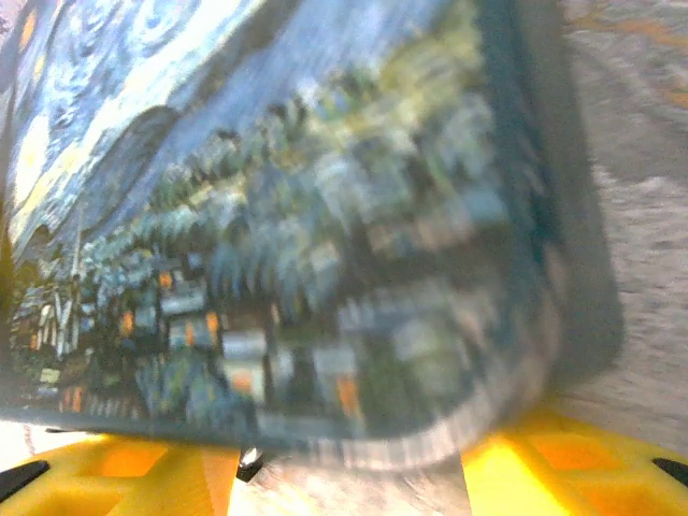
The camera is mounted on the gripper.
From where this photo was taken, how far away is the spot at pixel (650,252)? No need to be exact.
It's 3 inches away.
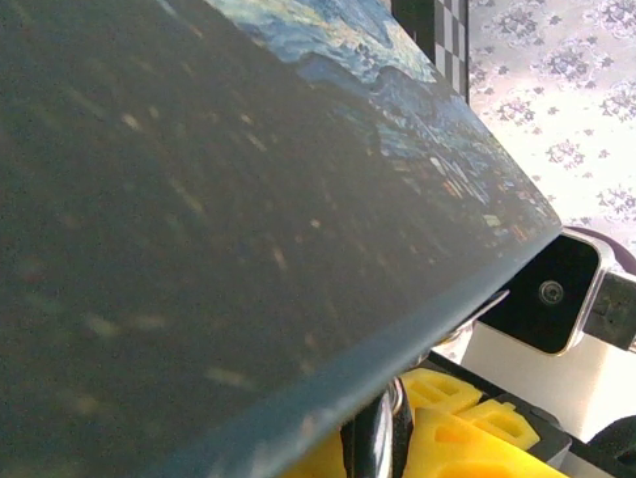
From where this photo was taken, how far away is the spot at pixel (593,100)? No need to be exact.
It's 25 inches away.
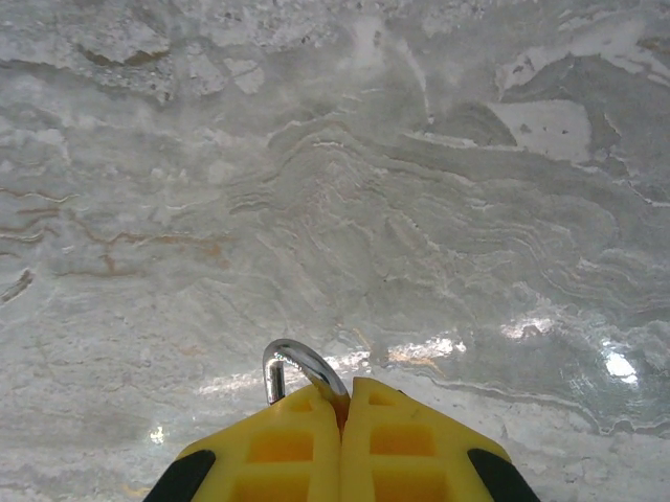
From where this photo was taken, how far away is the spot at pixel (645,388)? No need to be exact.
It's 6 inches away.
